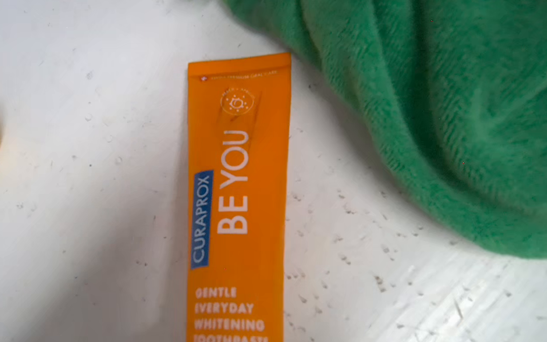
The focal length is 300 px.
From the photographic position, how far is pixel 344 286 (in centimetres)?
11.1

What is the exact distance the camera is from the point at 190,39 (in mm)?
140

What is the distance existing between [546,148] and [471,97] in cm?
2.4

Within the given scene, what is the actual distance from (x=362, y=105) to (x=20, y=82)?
17.0 centimetres

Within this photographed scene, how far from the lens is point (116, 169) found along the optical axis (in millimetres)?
128

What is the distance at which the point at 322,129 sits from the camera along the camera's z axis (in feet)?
0.410

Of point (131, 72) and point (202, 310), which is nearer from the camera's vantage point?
point (202, 310)

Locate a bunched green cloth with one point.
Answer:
(473,98)

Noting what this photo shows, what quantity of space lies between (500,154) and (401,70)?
3.7cm

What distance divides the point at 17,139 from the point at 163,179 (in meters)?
0.085

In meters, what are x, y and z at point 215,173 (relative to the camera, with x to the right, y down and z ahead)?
(-0.021, 0.001, 0.103)

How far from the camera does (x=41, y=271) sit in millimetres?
120

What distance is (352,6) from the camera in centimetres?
10.5

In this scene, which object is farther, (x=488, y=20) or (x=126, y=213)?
(x=126, y=213)

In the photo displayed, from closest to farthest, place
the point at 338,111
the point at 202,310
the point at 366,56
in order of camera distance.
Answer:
the point at 202,310
the point at 366,56
the point at 338,111

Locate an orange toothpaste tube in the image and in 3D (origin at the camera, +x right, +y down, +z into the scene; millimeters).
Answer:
[238, 196], at (-12, 8, 99)

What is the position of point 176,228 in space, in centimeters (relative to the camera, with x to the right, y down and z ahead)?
(-4.1, 2.3, 12.0)

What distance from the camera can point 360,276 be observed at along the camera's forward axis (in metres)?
0.112

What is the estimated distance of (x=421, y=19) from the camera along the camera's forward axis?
104 mm
